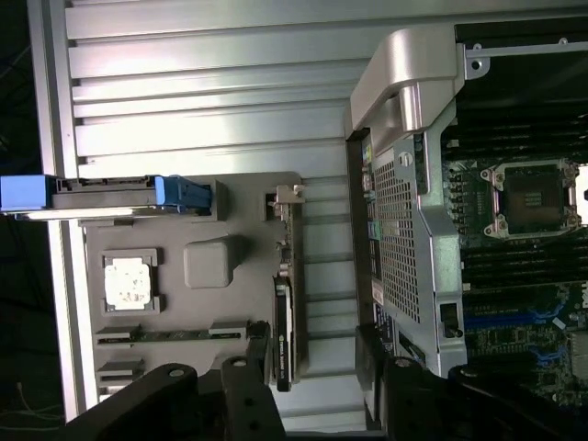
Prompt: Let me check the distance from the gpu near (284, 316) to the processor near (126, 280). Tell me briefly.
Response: About 16.5 cm, straight-line.

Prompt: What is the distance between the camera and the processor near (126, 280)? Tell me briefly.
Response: 34.8 cm, roughly.

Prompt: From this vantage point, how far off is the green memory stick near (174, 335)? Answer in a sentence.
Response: I'd say 35.1 cm.

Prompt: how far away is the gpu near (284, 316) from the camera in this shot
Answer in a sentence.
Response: The gpu near (284, 316) sits about 29.3 cm away.

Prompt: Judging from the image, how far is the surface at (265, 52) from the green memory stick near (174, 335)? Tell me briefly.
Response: 29.7 cm or so.

